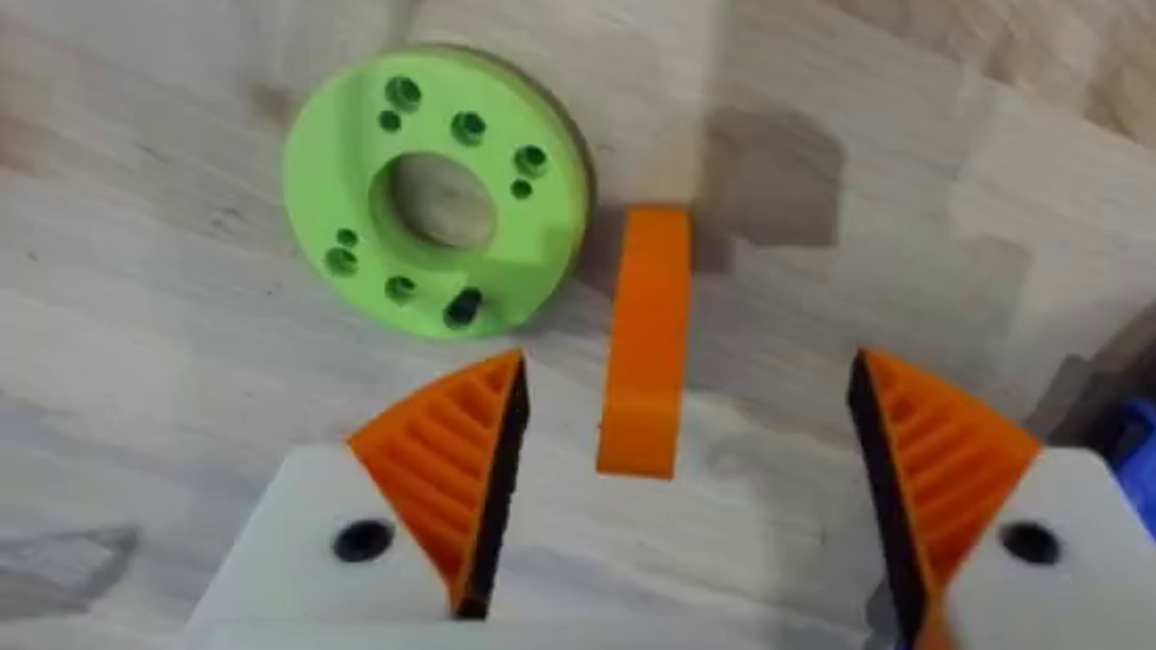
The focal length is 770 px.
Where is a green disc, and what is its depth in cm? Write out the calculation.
Position in the image: (429, 101)
Edge pixels: (298, 121), (571, 257)
Apparent size = √((571 − 298)² + (257 − 121)²) = 305 px
Real size ≈ 8.4 cm
Distance from the camera = focal length × real size ÷ apparent size = 770 × 8.4 ÷ 305 = 21.2 cm
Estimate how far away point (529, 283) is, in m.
0.235
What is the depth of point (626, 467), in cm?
18.1
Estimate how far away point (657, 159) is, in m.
0.238
